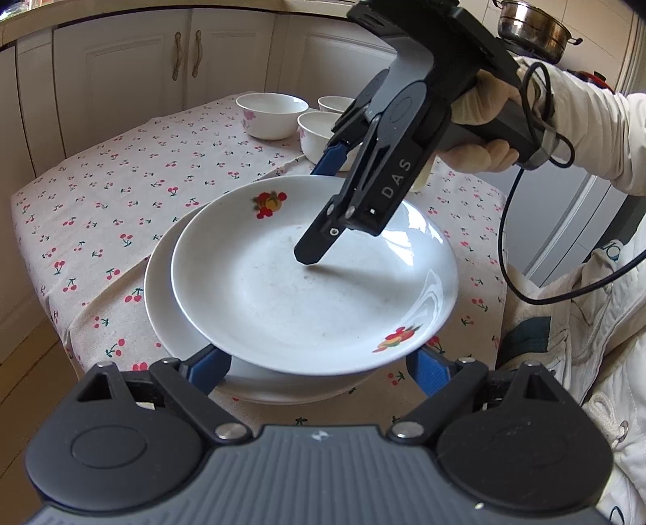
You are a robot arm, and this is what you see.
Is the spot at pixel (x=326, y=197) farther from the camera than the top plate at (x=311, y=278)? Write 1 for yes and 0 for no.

1

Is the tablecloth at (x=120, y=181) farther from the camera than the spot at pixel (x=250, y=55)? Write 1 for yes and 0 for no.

0

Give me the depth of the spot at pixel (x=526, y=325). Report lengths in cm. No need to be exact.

approximately 25 centimetres

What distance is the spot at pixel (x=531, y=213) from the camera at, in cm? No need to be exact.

approximately 78 centimetres

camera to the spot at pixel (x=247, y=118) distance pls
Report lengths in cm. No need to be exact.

approximately 38 centimetres

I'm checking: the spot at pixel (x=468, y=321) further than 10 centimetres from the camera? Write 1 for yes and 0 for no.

1

